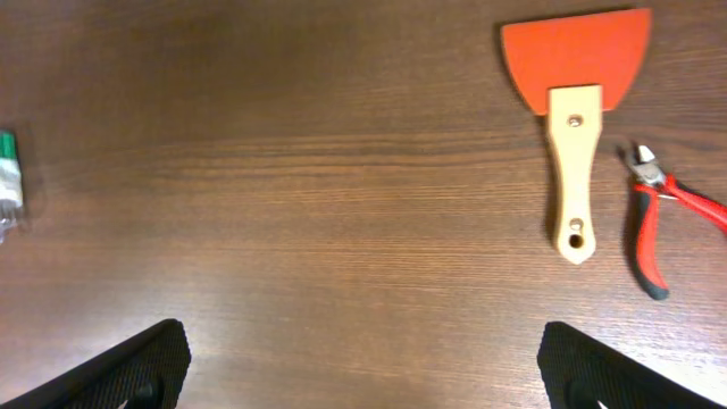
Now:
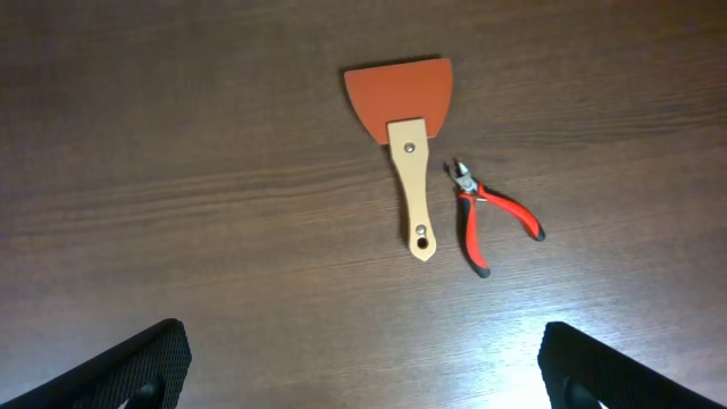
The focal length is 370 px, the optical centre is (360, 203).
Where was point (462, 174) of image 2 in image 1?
[644, 161]
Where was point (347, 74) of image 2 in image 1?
[504, 29]
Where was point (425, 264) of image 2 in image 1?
[573, 268]
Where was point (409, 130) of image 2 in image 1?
[578, 99]
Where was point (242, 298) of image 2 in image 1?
[350, 271]
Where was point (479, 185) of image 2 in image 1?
[669, 178]
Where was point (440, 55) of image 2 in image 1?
[634, 5]
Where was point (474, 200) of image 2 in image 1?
[656, 197]
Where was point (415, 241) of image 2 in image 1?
[566, 238]
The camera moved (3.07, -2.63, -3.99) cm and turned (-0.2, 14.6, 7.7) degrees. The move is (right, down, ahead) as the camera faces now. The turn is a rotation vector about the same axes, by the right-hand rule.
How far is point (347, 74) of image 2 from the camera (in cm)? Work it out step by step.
Match in image 1: (504, 29)
Lens distortion: small
Without the rotation = (504, 29) rotated by (0.2, -14.6, -7.7) degrees = (381, 26)
Disparity in y = 26 - 74 = -48 px
Pixels from centre = 26 - 203 = -177 px
Depth = (focal length * move down - pixels from centre * move ahead) / disparity = (370 * (-2.63) - (-177) * (-3.99)) / (-48) = (-973.1 - 706.23) / (-48) = -1679.33 / (-48) = 35.0 cm
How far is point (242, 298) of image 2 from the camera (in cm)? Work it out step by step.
Match in image 1: (350, 271)
Lens distortion: small
Without the rotation = (350, 271) rotated by (0.2, -14.6, -7.7) degrees = (263, 279)
Disparity in x = 263 - 242 = 21 px
Pixels from centre = 263 - 360 = -97 px
Depth = (focal length * move right - pixels from centre * move ahead) / disparity = (370 * 3.07 - (-97) * (-3.99)) / 21 = (1135.9 - 387.03) / 21 = 748.87 / 21 = 35.7 cm
